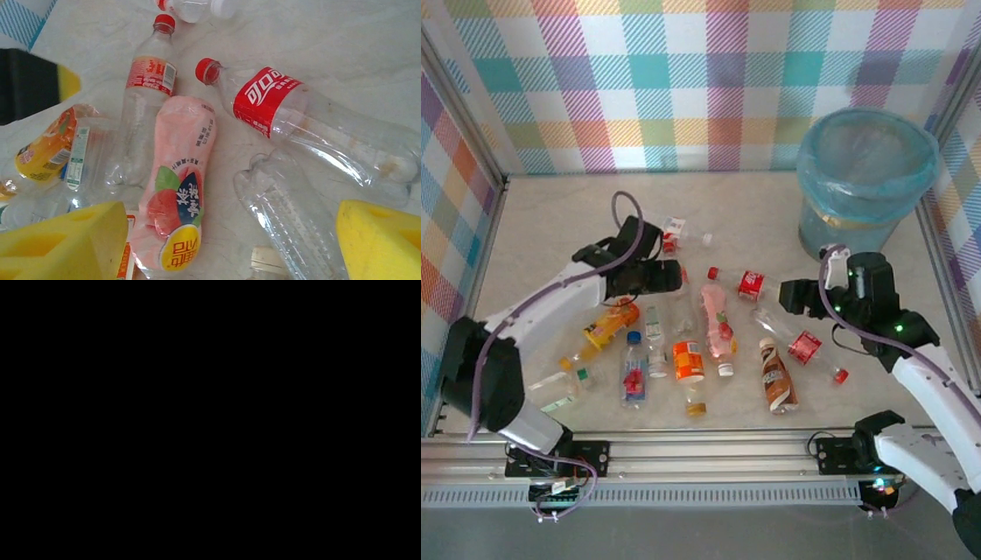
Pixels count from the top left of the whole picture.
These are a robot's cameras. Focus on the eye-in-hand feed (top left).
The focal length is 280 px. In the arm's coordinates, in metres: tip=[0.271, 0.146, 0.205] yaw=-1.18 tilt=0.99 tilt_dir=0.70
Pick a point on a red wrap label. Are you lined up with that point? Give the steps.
Red wrap label: at (267, 101)
Going straight down, the gripper lands at: (317, 234)
Error right in the picture ~ -0.023 m
Error up in the picture ~ 0.110 m
Picture right, in the arm's axes = (cos(yaw), sin(yaw)) = (cos(-1.18), sin(-1.18)) = (0.381, -0.925)
Picture up, in the arm's axes = (-sin(yaw), cos(yaw)) = (0.925, 0.381)
Move = error right * picture right + error up * picture up = -0.023 * (0.381, -0.925) + 0.110 * (0.925, 0.381) = (0.093, 0.063) m
Goal = tip + move = (0.271, 0.146) + (0.093, 0.063) = (0.364, 0.209) m
Length of the move = sqrt(0.093**2 + 0.063**2) = 0.112 m
Lined up (within 0.02 m)? 0.112 >= 0.02, so no
